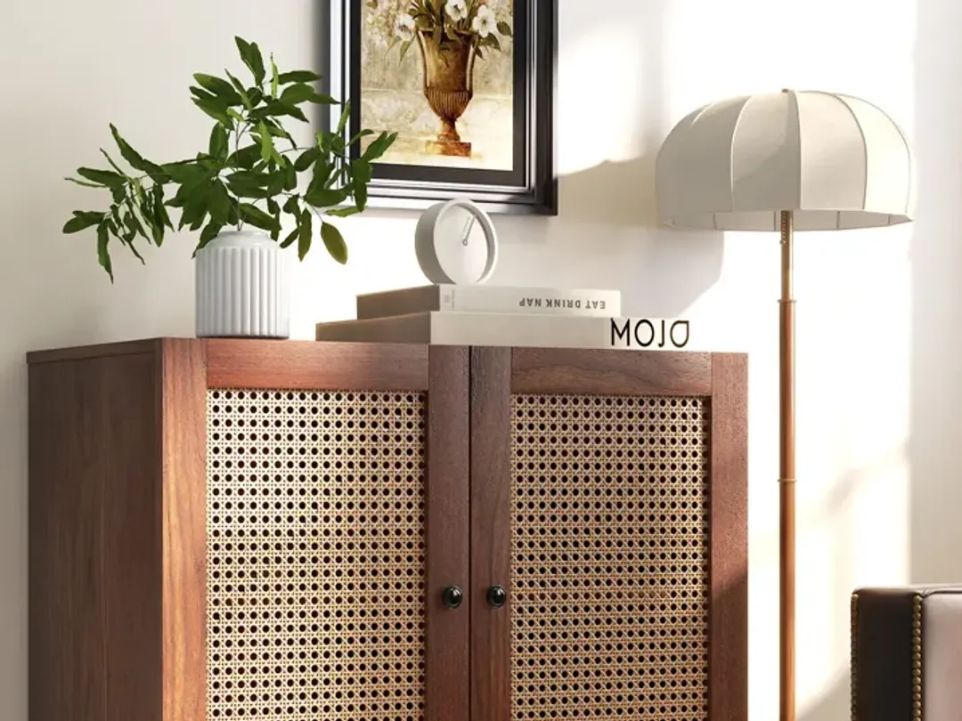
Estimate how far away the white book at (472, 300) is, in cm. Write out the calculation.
Edge pixels: (355, 302), (621, 299)
True size ≈ 38.6 cm
Size in the image = √((621 - 355)² + (302 - 299)²) = 266 px
Focal length ≈ 3060 px
Depth = focal length · true size / size in the image = 3060 · 38.6 / 266 = 444.0 cm
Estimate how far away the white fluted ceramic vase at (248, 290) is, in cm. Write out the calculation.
Edge pixels: (242, 229), (242, 337)
True size ≈ 14.9 cm
Size in the image = 337 - 229 = 108 px
Depth = focal length · true size / size in the image = 3060 · 14.9 / 108 = 422.2 cm
